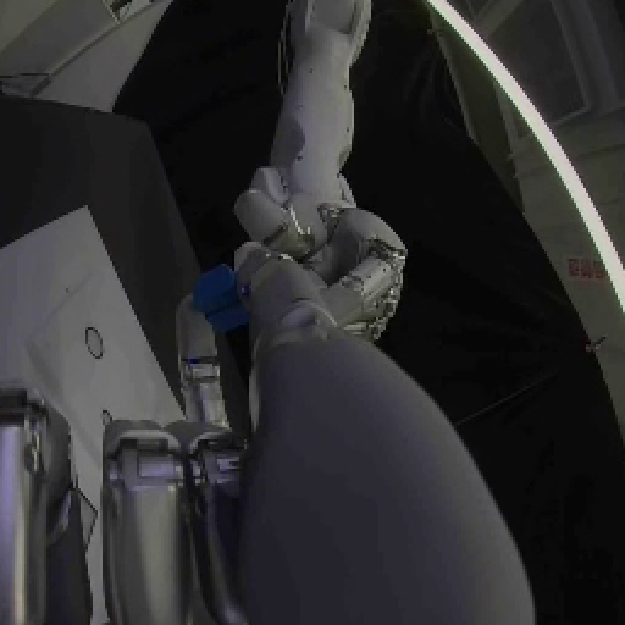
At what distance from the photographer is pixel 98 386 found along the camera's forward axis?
207 mm

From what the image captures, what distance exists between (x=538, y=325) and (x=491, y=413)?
329 mm

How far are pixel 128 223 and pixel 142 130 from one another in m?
0.266

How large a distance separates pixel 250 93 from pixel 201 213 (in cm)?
39.8

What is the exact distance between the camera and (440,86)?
1212mm

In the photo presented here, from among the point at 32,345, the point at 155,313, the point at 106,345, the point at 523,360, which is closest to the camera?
the point at 32,345

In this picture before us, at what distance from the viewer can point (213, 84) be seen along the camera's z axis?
3.512 feet

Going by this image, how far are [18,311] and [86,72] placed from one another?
1426mm

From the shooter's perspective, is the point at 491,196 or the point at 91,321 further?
the point at 491,196

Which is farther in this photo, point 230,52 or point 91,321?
point 230,52

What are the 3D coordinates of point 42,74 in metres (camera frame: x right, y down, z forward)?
(-1.035, -0.844, 0.948)

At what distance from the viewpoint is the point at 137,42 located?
110.6cm

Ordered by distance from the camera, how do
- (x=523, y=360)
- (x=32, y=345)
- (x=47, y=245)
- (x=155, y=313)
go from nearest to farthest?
(x=32, y=345), (x=47, y=245), (x=155, y=313), (x=523, y=360)

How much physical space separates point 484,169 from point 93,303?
1316 millimetres

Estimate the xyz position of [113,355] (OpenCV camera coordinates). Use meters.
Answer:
(-0.167, 0.024, 0.244)

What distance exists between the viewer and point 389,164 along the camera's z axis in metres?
1.092

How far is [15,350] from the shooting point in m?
0.138

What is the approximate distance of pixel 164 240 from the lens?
0.490 metres

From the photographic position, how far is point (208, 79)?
1.072 m

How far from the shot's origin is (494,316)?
39.87 inches

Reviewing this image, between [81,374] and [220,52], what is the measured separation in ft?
4.039

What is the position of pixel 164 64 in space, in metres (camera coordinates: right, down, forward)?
(-0.527, -0.786, 1.075)

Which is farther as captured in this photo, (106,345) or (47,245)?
(106,345)
